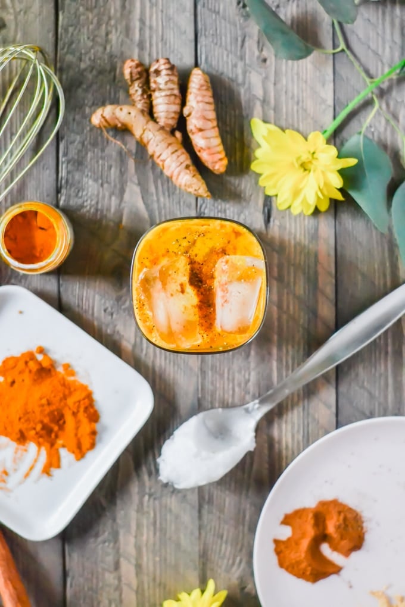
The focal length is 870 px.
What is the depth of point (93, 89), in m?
0.496
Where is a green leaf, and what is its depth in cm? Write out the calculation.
Location: (368, 178)
Edge pixels: (357, 135), (383, 232)
Size in pixels = sqrt((383 - 357)**2 + (232 - 135)**2) = 100 px
Actual size ~ 5.6 cm
Depth = focal length * actual size / size in pixels = 870 * 5.6 / 100 = 48.7 cm
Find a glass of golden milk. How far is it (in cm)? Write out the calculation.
Location: (199, 285)
Edge pixels: (132, 260), (265, 309)
Size in pixels = sqrt((265 - 132)**2 + (309 - 260)**2) = 142 px
Actual size ~ 7.4 cm
Depth = focal length * actual size / size in pixels = 870 * 7.4 / 142 = 45.3 cm
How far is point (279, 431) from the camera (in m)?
0.498
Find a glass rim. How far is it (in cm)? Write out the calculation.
Location: (266, 289)
Edge pixels: (190, 215), (210, 353)
Size in pixels = sqrt((210 - 190)**2 + (353 - 215)**2) = 139 px
Actual size ~ 7.4 cm
Depth = focal length * actual size / size in pixels = 870 * 7.4 / 139 = 46.3 cm
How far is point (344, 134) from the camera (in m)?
0.493
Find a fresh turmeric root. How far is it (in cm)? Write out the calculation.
Location: (154, 145)
Edge pixels: (104, 106), (210, 194)
Size in pixels = sqrt((210 - 104)**2 + (194 - 106)**2) = 138 px
Actual size ~ 7.6 cm
Depth = focal length * actual size / size in pixels = 870 * 7.6 / 138 = 47.9 cm
